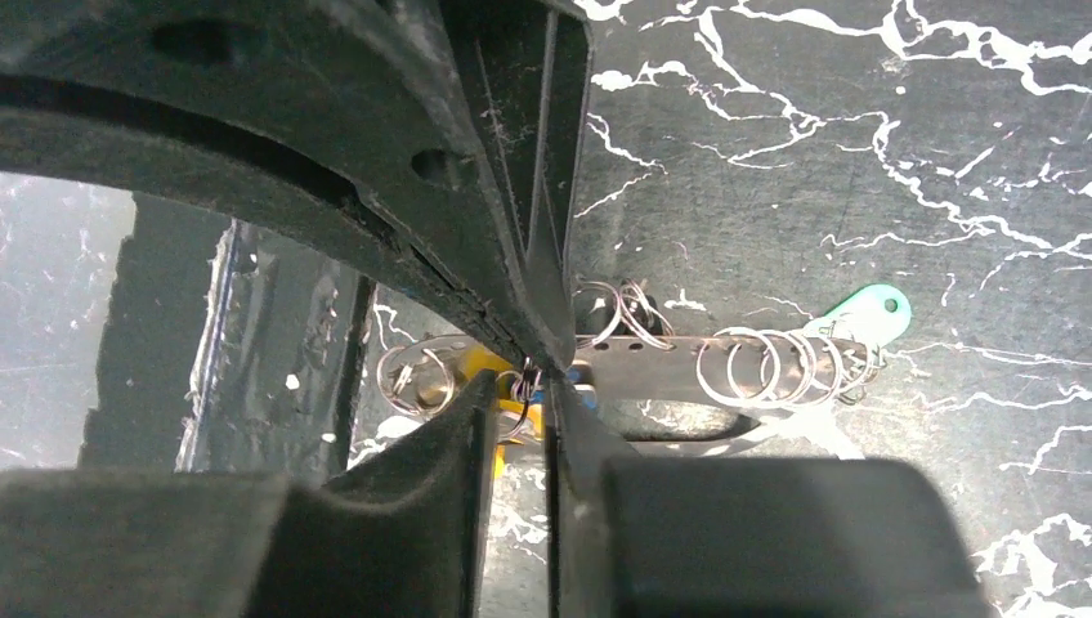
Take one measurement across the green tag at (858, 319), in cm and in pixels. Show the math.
True size ~ 2.2 cm
Edges: (846, 300), (876, 348)
Size in the image = sqrt((876 - 846)**2 + (348 - 300)**2) = 57 px
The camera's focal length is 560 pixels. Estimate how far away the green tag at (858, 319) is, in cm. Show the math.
Distance = focal length * true size / size in the image = 560 * 2.2 / 57 = 21.6 cm
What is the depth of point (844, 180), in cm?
22.6
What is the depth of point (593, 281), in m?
0.234
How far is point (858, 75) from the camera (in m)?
0.229
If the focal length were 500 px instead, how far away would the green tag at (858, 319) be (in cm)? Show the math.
Distance = focal length * true size / size in the image = 500 * 2.2 / 57 = 19.3 cm
